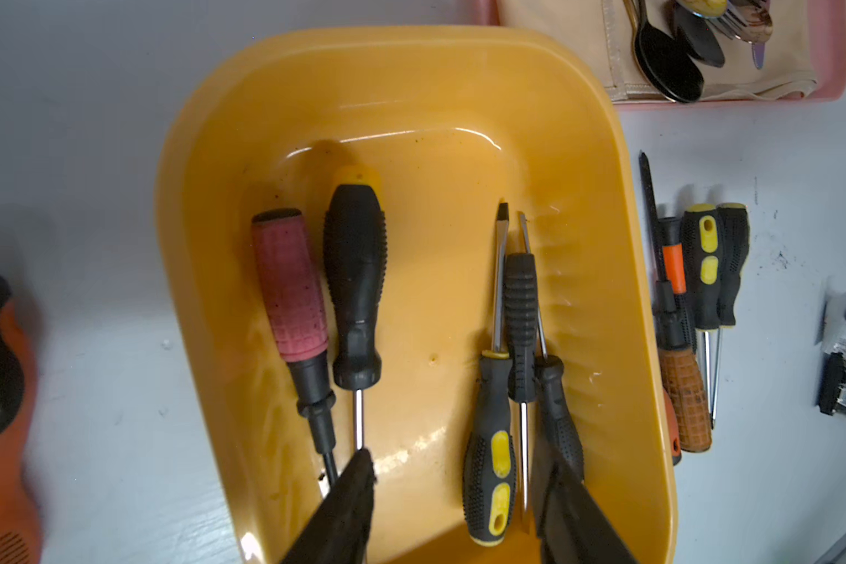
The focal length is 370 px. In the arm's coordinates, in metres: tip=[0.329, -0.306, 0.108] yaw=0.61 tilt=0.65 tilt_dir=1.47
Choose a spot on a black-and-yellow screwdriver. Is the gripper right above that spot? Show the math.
Black-and-yellow screwdriver: pixel (492, 472)
Where the gripper would land: (381, 380)
Offset right in the image ≈ 0.051 m
Offset up in the image ≈ -0.047 m
Image right, in the arm's axes = (cos(yaw), sin(yaw)) = (cos(0.61), sin(0.61)) = (0.820, 0.573)
Image up, in the arm's axes = (-sin(yaw), cos(yaw)) = (-0.573, 0.820)
Move = offset right × image right + offset up × image up = 0.051 × (0.820, 0.573) + (-0.047) × (-0.573, 0.820) = (0.069, -0.009) m
Goal = tip + move = (0.329, -0.306) + (0.069, -0.009) = (0.398, -0.315) m
Distance to move = √(0.069² + (-0.009)²) = 0.070 m
Lined up (within 0.02 m)? 0.070 ≥ 0.02, so no
